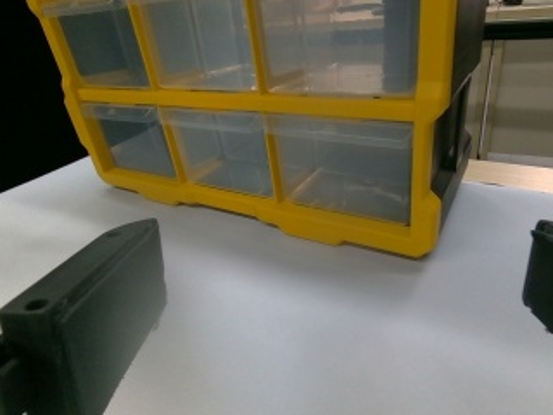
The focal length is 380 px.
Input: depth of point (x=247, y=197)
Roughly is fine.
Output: Roughly 35 centimeters from the viewpoint.
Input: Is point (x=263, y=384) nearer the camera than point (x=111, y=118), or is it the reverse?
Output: Looks like point (x=263, y=384).
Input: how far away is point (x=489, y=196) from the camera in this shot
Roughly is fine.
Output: Maybe 34 centimeters.
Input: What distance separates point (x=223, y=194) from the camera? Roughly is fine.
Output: Estimated at 36 centimeters.
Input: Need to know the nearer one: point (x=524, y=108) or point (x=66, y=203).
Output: Closer: point (x=66, y=203)
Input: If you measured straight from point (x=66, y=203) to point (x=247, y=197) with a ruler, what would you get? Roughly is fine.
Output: The distance is about 24 centimeters.
